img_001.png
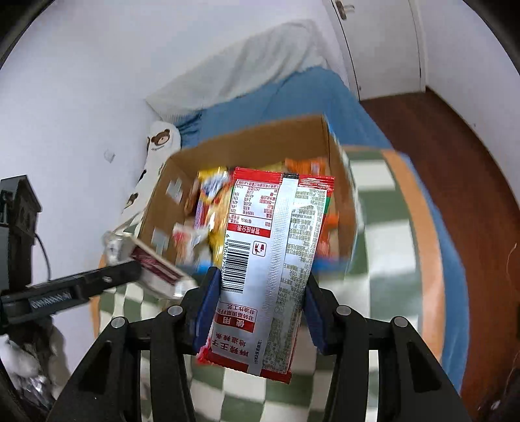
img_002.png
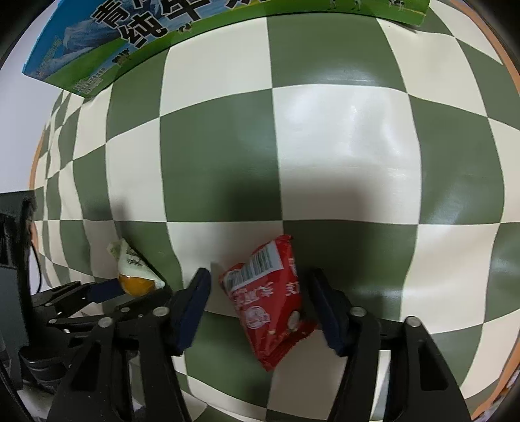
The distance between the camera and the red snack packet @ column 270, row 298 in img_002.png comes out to 3.5 inches.
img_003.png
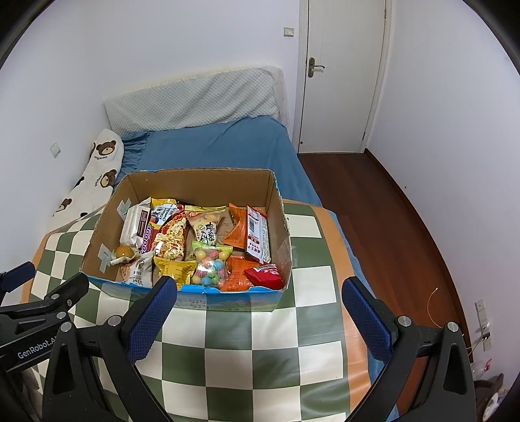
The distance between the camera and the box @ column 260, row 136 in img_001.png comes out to 13.8 inches.
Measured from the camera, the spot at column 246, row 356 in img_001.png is 3.9 inches away.
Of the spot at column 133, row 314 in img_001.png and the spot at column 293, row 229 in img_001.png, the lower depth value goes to the spot at column 293, row 229 in img_001.png.
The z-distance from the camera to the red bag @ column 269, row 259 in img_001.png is 4.4 inches.
